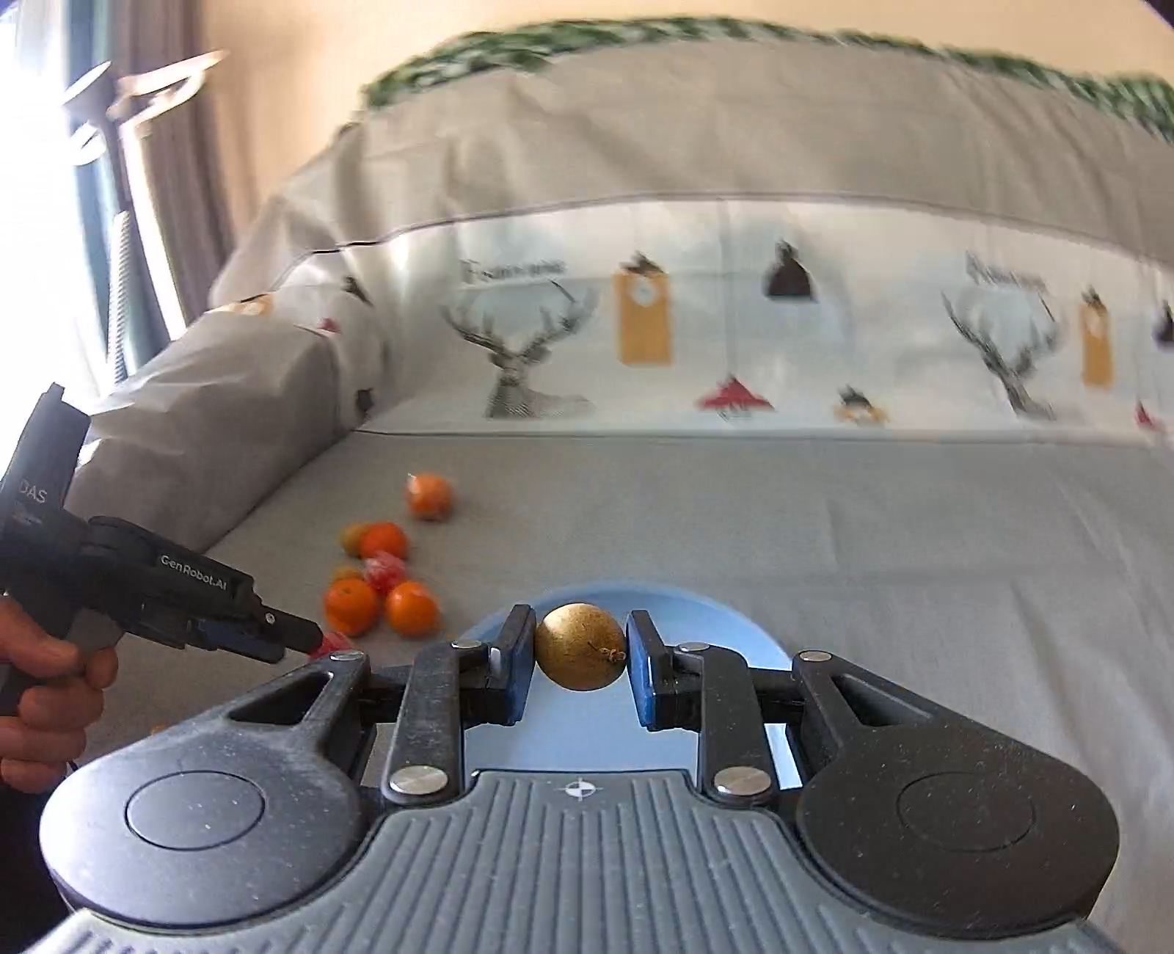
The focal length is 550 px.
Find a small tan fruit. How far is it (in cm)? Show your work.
Location: (580, 647)
Edge pixels: (580, 603), (580, 690)
Size in pixels = 690 − 603 = 87 px
Real size ≈ 2.1 cm
Distance from the camera = focal length × real size ÷ size in pixels = 550 × 2.1 ÷ 87 = 13.3 cm
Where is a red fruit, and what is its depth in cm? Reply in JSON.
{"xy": [385, 571], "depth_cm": 36.0}
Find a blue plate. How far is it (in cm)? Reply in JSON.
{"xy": [569, 730], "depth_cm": 26.6}
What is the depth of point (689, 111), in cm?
50.4
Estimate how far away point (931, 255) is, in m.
0.489
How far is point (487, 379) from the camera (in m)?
0.643
